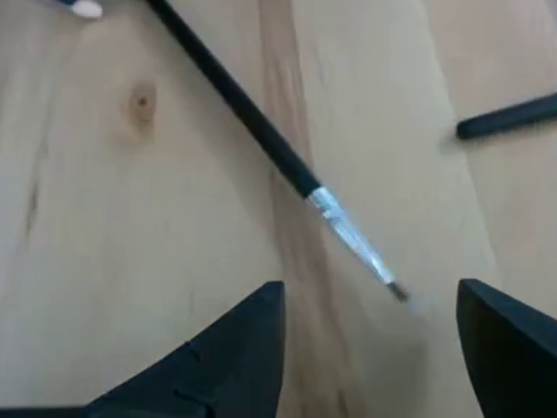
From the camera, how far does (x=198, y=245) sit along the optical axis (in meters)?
0.13

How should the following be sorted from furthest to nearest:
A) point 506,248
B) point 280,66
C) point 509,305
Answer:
point 280,66 > point 506,248 > point 509,305

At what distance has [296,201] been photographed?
0.13 meters

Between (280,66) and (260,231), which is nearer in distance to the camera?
(260,231)

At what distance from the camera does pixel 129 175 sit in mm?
137

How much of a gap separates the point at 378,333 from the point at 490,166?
2.29 inches

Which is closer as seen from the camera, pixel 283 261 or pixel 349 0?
pixel 283 261

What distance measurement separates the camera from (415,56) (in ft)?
0.49

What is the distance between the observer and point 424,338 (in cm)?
11.1

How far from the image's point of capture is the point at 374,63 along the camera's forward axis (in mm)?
149

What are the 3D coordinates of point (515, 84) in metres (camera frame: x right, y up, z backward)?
(0.074, 0.039, -0.142)

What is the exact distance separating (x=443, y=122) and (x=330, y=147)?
3.5 centimetres

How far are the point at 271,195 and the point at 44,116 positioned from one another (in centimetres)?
7.1

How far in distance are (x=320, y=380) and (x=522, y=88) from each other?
0.350 feet

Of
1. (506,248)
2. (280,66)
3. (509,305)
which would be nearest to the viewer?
(509,305)

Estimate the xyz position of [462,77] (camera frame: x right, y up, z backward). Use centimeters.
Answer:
(5.8, 4.1, -14.5)

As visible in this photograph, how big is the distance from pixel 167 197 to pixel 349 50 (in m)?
0.07

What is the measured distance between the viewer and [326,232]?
125 millimetres

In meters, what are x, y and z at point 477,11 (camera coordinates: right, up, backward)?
(0.067, 0.067, -0.156)

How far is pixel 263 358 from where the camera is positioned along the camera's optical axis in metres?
0.08

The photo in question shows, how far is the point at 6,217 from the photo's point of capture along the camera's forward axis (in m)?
0.13
